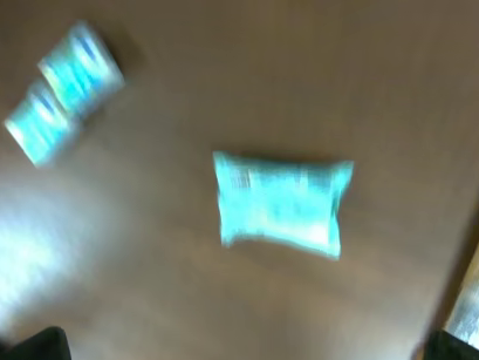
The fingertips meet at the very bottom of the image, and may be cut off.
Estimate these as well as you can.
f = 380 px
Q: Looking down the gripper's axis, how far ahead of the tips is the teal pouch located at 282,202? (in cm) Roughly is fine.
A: 26
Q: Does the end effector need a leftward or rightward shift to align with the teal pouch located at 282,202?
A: right
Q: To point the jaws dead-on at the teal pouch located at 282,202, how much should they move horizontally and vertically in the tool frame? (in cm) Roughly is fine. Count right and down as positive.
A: 3, 7
